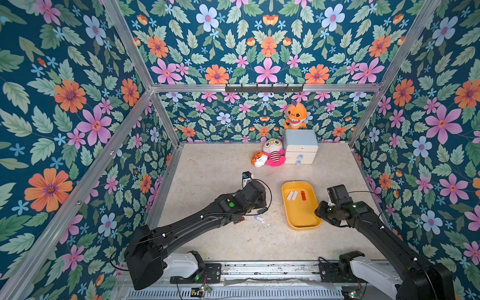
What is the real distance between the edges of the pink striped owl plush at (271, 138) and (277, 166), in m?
0.185
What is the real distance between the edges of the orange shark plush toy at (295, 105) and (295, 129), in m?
0.145
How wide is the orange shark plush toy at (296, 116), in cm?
10.6
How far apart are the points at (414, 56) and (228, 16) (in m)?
0.800
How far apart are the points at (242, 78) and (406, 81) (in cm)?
75.7
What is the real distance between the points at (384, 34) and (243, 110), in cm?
73.2
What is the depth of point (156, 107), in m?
1.031
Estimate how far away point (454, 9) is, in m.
0.626
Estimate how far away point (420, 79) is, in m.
0.758
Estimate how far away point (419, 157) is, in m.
0.765
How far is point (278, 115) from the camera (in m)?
1.114
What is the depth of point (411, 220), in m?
0.806
